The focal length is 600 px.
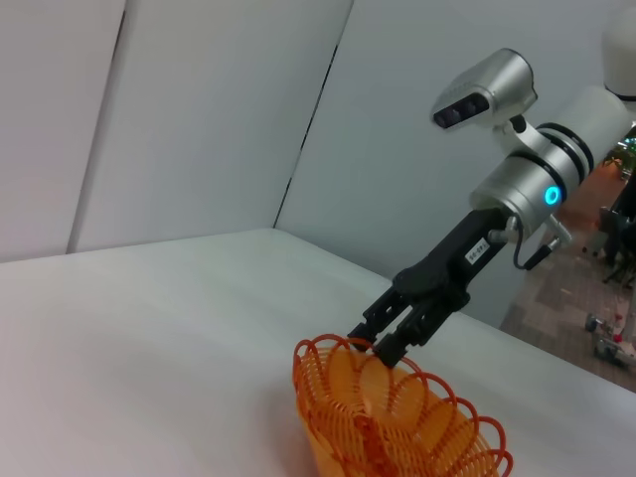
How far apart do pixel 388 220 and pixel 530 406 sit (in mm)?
372

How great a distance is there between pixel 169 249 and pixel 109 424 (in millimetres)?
330

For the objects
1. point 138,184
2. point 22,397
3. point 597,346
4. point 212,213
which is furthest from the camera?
point 597,346

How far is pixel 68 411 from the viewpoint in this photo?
1.100 ft

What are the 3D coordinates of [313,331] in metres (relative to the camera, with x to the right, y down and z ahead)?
(0.002, 0.085, 0.566)

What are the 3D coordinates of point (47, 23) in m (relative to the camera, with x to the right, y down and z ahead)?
(-0.189, -0.156, 0.438)

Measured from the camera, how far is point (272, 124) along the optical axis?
795 millimetres

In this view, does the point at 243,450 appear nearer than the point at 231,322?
Yes

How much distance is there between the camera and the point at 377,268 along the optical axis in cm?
89.2

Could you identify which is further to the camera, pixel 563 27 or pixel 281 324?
pixel 563 27

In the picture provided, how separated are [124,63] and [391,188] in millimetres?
453

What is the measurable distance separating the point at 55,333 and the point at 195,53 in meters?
0.316

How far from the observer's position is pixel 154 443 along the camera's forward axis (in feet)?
1.096

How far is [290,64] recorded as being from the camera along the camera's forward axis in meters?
0.775

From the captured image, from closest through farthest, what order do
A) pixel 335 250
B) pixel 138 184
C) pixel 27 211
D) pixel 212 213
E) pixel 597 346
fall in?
pixel 27 211 < pixel 138 184 < pixel 212 213 < pixel 335 250 < pixel 597 346

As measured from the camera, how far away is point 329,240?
2.989 feet

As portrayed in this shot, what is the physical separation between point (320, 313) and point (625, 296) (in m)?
4.079

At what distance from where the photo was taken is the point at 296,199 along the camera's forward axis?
3.019 feet

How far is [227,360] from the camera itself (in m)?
0.454

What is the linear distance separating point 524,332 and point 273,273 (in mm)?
2354

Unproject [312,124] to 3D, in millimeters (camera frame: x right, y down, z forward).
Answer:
(2, -174, 901)

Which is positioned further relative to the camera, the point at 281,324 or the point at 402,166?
the point at 402,166

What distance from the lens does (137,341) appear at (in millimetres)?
435
